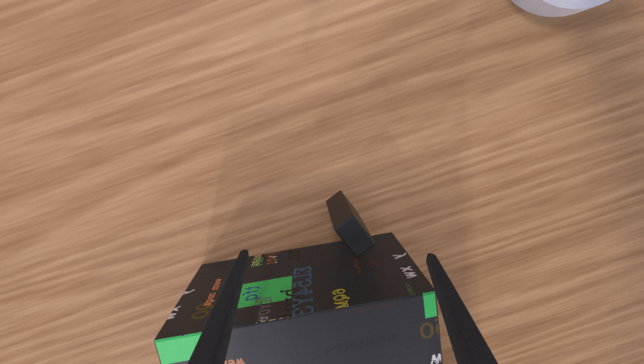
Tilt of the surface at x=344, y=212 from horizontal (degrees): 90
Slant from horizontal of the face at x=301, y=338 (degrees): 0
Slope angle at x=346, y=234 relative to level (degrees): 1
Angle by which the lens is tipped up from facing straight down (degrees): 12
